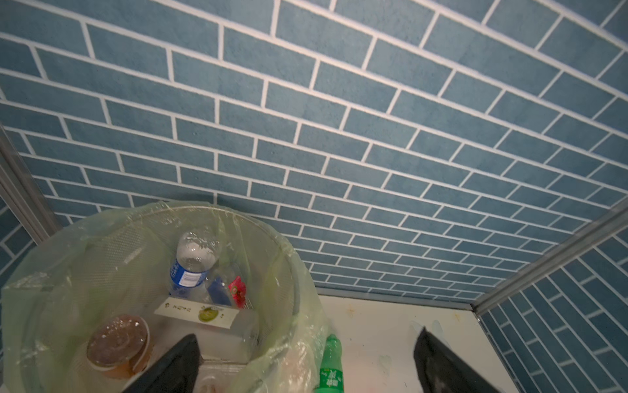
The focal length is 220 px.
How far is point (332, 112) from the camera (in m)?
0.340
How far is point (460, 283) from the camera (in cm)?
70.4
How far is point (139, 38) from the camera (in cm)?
27.3
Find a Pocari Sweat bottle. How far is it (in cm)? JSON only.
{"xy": [199, 246], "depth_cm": 35.8}
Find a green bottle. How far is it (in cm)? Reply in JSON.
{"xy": [332, 380], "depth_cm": 43.5}
